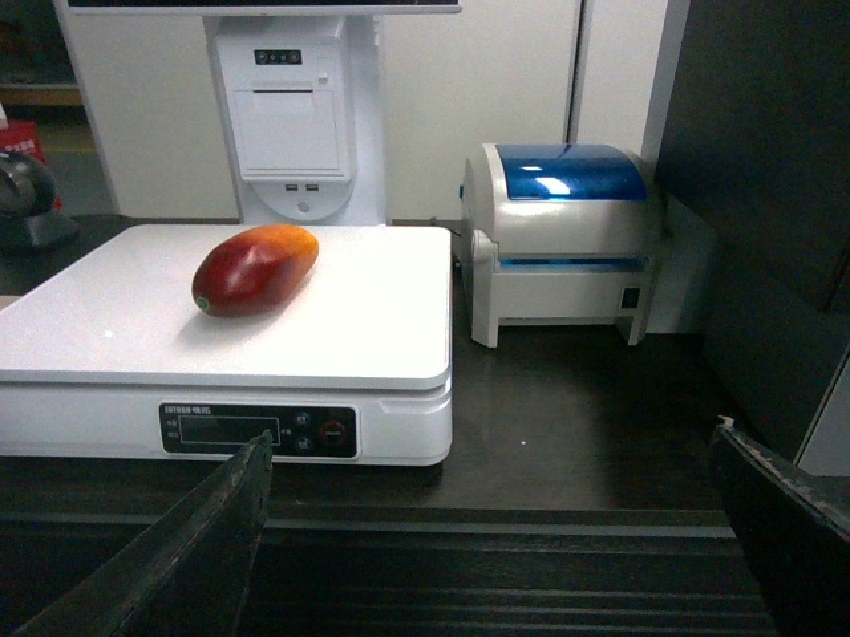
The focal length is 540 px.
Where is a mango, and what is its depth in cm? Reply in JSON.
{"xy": [255, 271], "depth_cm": 37.8}
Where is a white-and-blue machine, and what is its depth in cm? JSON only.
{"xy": [563, 240], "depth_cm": 48.1}
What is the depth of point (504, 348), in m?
0.541
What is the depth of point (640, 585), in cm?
39.6
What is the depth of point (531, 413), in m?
0.450
